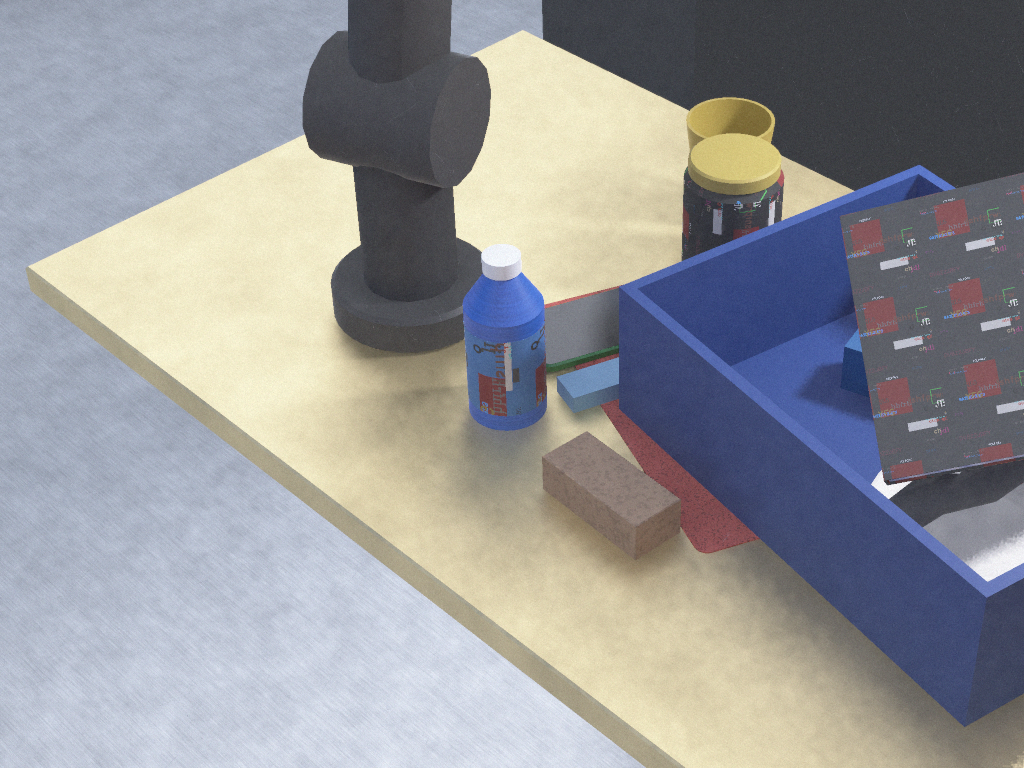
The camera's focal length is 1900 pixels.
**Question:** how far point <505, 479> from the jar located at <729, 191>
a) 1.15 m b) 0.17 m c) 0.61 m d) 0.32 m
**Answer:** d) 0.32 m

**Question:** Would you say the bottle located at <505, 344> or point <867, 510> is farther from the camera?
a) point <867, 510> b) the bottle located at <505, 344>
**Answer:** b) the bottle located at <505, 344>

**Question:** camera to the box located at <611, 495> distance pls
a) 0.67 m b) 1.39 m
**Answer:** b) 1.39 m

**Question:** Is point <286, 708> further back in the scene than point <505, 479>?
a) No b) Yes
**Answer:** b) Yes

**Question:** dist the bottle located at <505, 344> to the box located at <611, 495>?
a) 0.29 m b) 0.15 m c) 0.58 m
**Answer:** b) 0.15 m

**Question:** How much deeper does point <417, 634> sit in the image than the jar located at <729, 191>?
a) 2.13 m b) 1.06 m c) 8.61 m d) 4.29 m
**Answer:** b) 1.06 m

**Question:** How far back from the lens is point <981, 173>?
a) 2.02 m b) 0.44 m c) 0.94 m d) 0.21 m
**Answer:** a) 2.02 m

